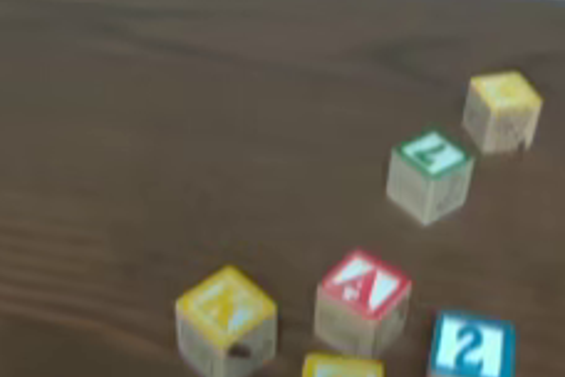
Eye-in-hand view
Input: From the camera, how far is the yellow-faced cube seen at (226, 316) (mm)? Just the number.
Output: 315
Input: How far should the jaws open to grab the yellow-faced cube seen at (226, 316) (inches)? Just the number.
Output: 1.7
